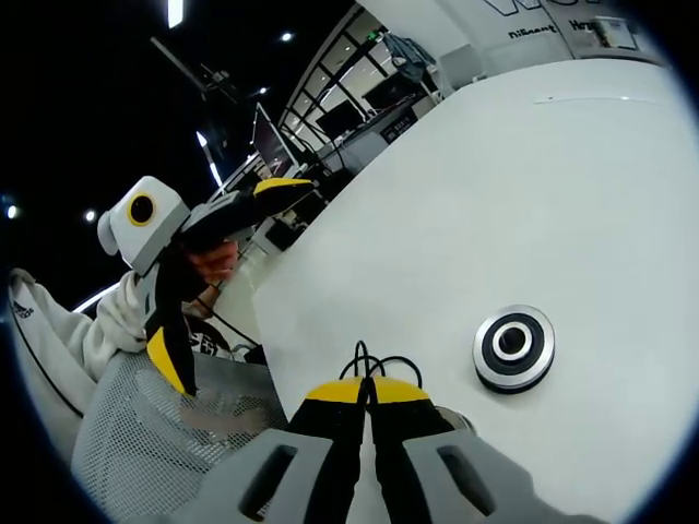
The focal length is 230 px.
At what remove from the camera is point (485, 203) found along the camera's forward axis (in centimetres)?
18.8

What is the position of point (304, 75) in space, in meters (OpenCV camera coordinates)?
(-1.027, -3.530, 3.052)

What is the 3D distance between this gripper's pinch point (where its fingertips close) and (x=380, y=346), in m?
0.041

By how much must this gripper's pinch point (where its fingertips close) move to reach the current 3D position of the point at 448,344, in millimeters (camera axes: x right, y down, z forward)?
(50, -15, 4)

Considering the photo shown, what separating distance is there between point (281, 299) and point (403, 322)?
0.259m

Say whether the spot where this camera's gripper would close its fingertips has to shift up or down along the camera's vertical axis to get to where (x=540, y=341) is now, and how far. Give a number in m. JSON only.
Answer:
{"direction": "up", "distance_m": 0.030}

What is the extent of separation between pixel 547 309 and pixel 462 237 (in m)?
0.101

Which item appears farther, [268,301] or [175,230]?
[268,301]

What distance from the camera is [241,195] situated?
165 mm

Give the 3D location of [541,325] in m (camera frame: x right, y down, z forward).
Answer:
(0.083, 0.026, 0.080)

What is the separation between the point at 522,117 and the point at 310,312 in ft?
1.423

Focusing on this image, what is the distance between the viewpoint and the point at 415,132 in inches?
22.02

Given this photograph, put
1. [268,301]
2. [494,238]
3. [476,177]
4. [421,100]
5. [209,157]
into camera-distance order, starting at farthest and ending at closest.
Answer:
1. [209,157]
2. [421,100]
3. [268,301]
4. [476,177]
5. [494,238]

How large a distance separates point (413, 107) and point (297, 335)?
2.355 metres

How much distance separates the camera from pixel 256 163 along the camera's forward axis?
4770 mm

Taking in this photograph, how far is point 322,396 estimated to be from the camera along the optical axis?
8.0 centimetres

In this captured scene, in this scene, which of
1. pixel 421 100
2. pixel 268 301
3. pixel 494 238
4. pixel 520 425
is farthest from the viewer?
pixel 421 100

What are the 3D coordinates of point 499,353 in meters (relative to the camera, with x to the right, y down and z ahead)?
(0.063, 0.038, 0.086)

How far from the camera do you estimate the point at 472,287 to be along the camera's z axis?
0.473 ft

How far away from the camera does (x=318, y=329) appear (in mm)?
236

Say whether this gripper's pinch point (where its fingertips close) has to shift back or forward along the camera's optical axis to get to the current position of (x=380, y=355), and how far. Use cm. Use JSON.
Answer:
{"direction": "forward", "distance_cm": 3.4}

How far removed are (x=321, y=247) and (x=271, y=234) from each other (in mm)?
3667

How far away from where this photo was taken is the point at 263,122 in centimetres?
54.7

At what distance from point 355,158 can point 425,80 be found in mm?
1188

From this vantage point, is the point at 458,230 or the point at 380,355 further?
the point at 458,230

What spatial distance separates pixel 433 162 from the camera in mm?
335

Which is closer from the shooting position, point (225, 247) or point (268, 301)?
point (225, 247)
